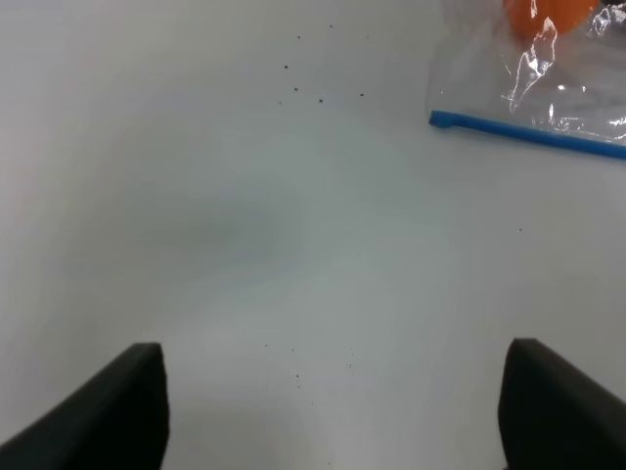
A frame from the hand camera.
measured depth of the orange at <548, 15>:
50.0 centimetres
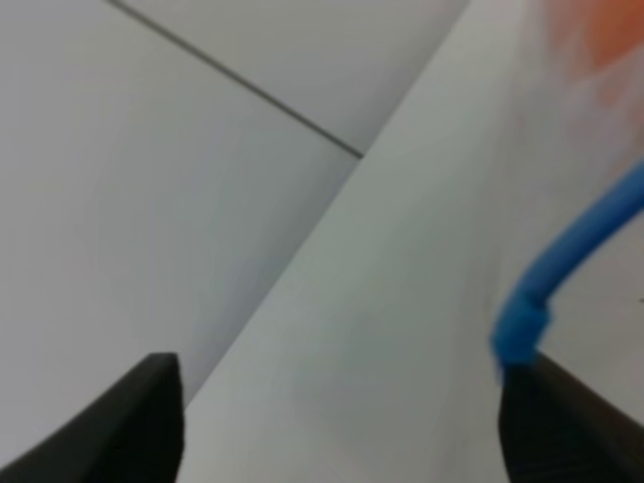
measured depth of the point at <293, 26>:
49.8 centimetres
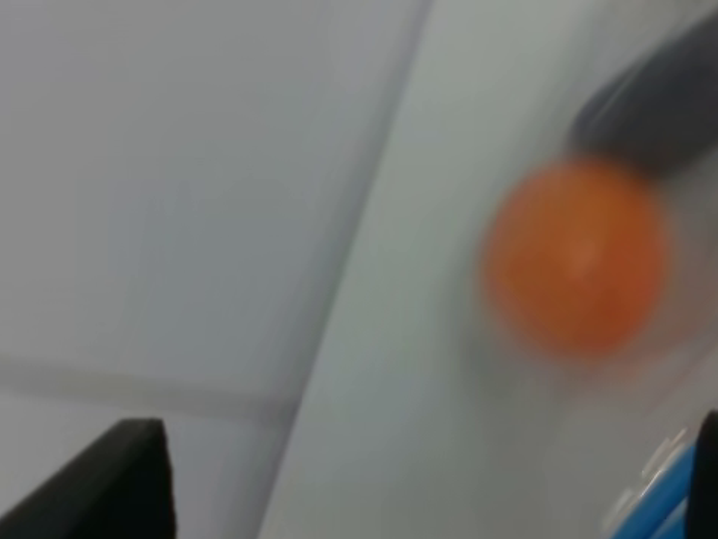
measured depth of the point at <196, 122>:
52.0 centimetres
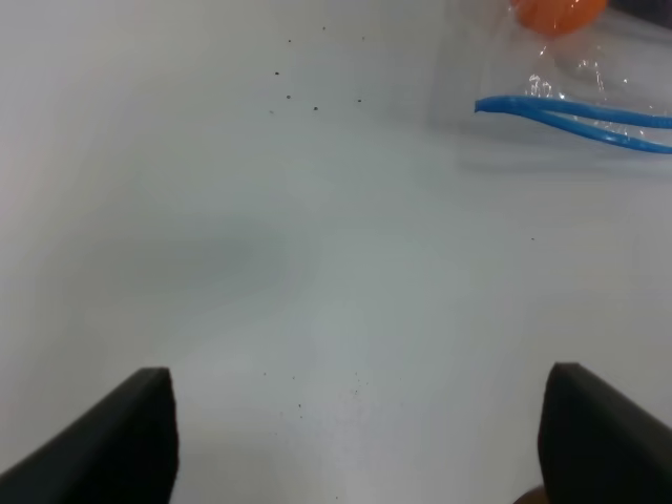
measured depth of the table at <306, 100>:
46.7 centimetres
